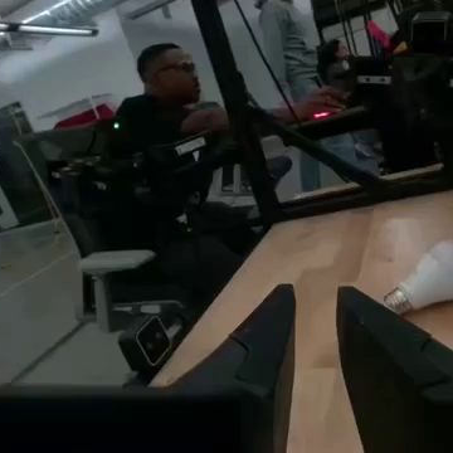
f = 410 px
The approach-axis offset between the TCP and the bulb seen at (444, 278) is 0.26 m.
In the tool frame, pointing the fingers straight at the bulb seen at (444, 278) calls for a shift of 0.15 m right and 0.13 m down.
